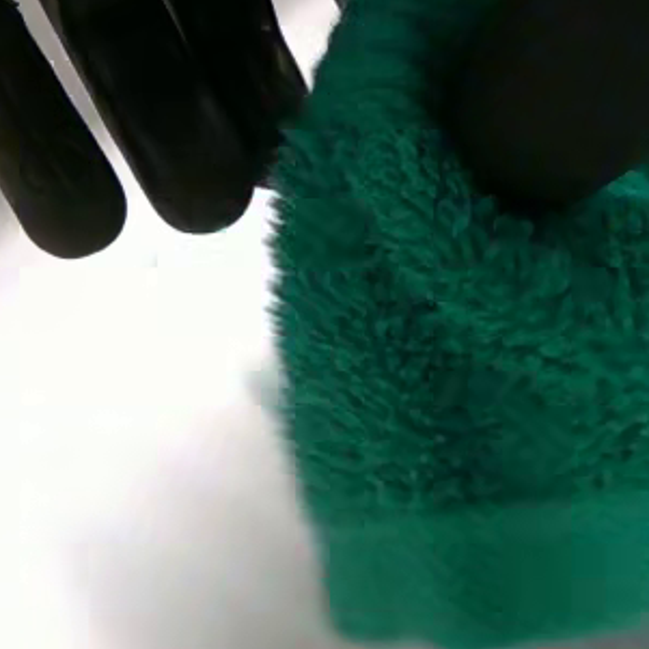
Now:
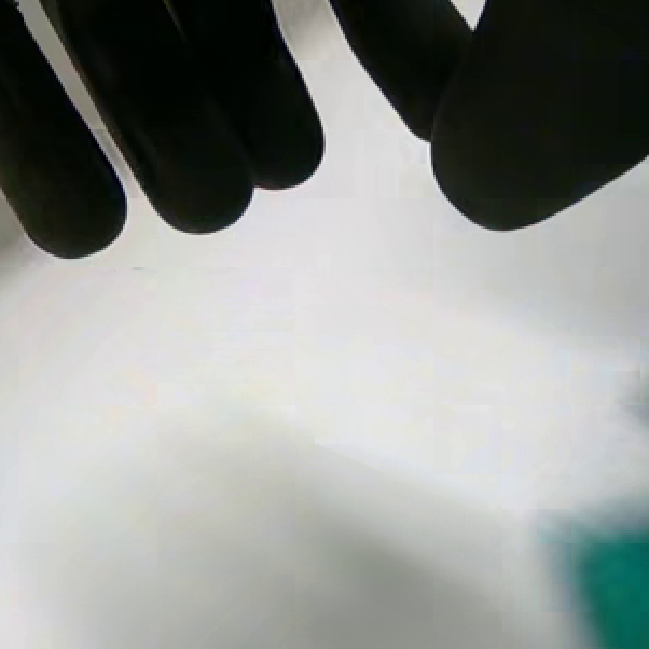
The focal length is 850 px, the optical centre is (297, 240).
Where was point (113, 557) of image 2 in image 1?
[66, 443]
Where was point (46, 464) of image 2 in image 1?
[11, 370]
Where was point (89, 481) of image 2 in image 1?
[49, 382]
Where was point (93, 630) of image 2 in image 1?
[45, 504]
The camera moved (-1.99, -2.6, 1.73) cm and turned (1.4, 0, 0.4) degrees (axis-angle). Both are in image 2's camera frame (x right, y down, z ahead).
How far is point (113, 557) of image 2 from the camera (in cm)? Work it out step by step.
Same point in image 1: (66, 443)
Lens distortion: small
Corrected for the turn = (66, 443) rotated by (-1.4, 0, -0.4) degrees = (66, 467)
Parallax in y = 467 - 557 = -90 px
Pixels from centre = 467 - 240 = 227 px
Depth = (focal length * move down - pixels from centre * move ahead) / parallax = (850 * (-2.6) - 227 * 1.73) / (-90) = (-2210 - 392.71) / (-90) = -2602.71 / (-90) = 28.9 cm
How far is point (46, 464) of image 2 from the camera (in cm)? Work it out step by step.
Same point in image 1: (11, 370)
Lens distortion: small
Corrected for the turn = (11, 370) rotated by (-1.4, 0, -0.4) degrees = (11, 393)
Parallax in y = 393 - 464 = -71 px
Pixels from centre = 393 - 240 = 153 px
Depth = (focal length * move down - pixels from centre * move ahead) / parallax = (850 * (-2.6) - 153 * 1.73) / (-71) = (-2210 - 264.69) / (-71) = -2474.69 / (-71) = 34.9 cm
